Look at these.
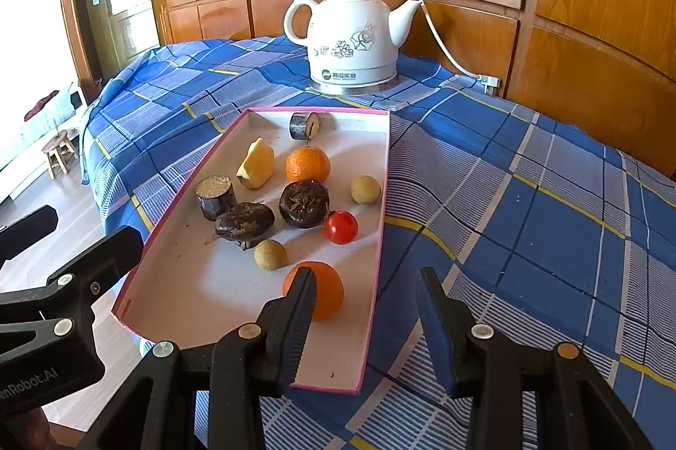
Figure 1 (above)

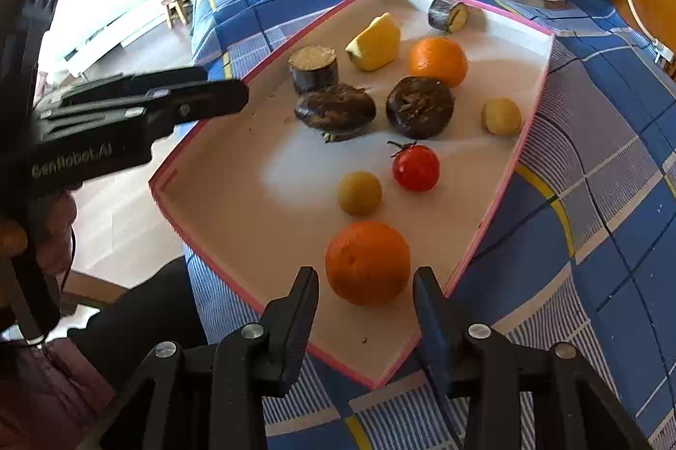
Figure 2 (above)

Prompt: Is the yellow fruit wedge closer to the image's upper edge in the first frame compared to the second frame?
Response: No

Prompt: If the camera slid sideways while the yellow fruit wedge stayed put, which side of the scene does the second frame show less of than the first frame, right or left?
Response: Right

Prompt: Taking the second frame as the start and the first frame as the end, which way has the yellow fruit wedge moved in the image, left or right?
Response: Left

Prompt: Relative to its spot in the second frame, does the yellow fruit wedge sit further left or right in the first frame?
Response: Left

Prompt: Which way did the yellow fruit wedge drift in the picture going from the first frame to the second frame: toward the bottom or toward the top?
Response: Toward the top

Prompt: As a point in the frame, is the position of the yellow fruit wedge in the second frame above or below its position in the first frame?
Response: Above

